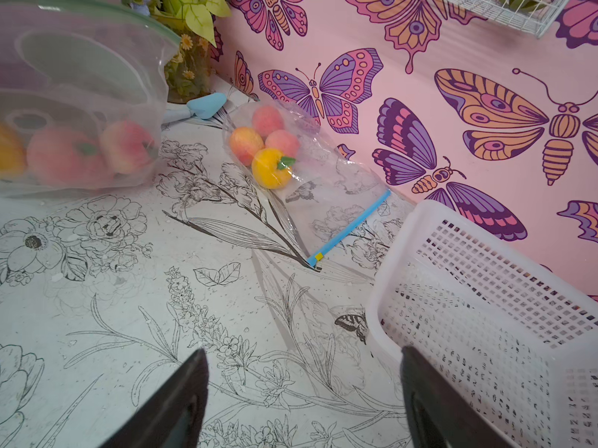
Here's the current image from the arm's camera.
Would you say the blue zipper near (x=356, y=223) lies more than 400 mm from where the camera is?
Yes.
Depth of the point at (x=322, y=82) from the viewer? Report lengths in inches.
22.6 in.
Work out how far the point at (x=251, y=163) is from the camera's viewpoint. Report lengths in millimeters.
476 mm.
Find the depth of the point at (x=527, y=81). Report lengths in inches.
15.0 in.
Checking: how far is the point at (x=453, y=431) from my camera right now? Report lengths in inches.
2.5 in.
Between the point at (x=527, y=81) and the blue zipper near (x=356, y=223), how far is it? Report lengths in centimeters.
33.4 cm.
